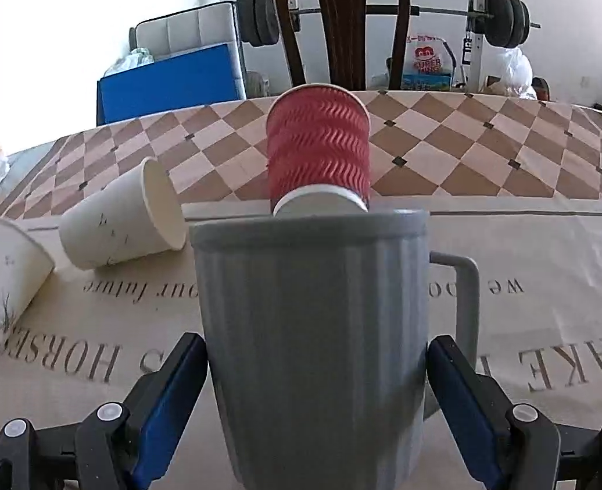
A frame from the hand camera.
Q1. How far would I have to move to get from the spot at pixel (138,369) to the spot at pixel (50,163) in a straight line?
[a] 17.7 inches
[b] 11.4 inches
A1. a

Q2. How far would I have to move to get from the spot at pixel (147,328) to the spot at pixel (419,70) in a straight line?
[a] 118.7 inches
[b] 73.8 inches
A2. b

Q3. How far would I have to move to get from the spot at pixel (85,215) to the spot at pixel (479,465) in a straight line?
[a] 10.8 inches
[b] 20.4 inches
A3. a

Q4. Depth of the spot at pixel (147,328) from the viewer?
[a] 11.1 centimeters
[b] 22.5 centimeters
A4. b

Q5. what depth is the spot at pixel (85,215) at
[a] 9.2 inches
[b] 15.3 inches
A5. a

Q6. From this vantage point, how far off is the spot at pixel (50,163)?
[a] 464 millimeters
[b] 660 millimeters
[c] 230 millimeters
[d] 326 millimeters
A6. a

